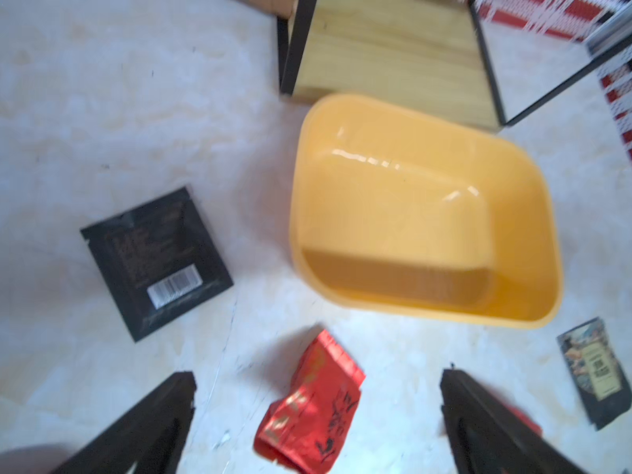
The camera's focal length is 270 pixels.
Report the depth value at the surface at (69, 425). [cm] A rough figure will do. 18 cm.
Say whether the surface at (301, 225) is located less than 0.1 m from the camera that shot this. No.
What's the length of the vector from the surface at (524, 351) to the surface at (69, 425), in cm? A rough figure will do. 40 cm.
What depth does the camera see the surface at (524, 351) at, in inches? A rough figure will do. 11 in.
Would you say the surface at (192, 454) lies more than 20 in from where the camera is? No.
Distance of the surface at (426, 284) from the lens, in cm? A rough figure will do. 27 cm.
